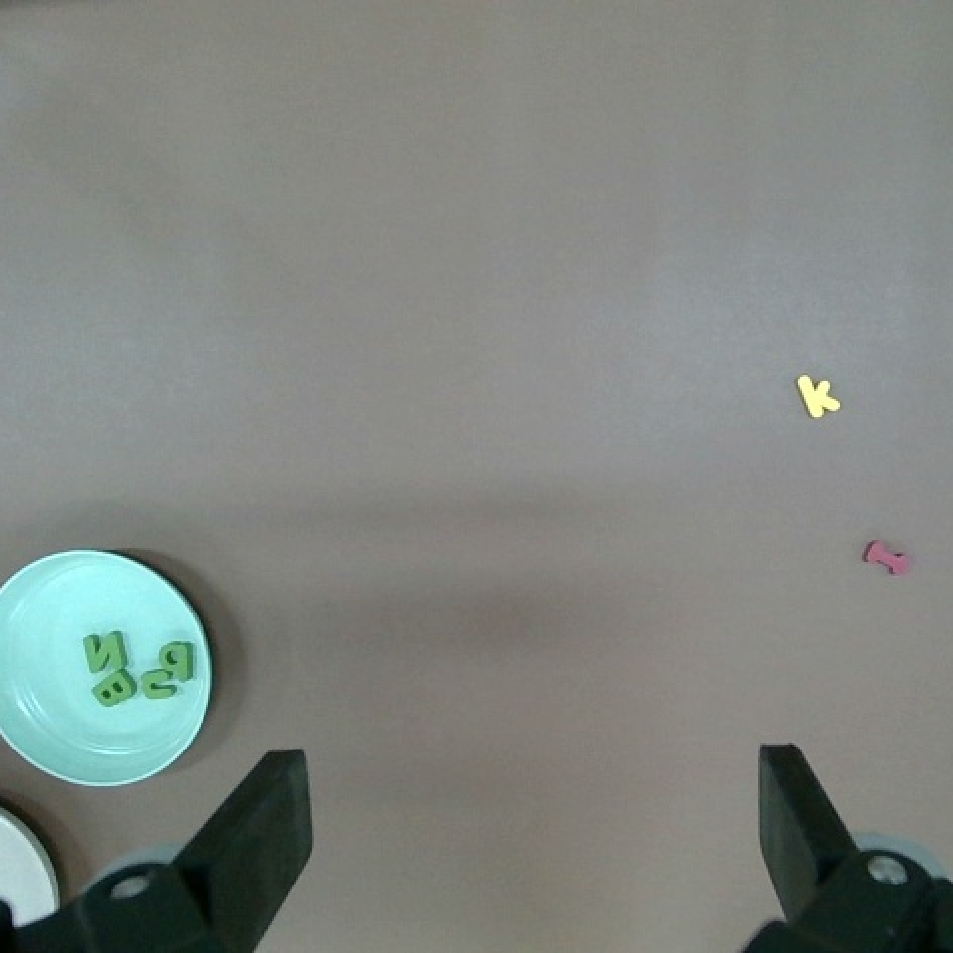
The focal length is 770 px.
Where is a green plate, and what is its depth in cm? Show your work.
Pixel: (36, 705)
Endpoints: (94, 550), (94, 785)
Apparent size = 785 - 550 = 235 px
Physical size: about 19.7 cm
Distance from the camera = focal length * physical size / apparent size = 770 * 19.7 / 235 = 64.5 cm
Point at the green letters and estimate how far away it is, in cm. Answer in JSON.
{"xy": [114, 691], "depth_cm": 63.3}
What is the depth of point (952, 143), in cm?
56.7
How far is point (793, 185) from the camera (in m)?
0.577
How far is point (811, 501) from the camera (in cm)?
59.9
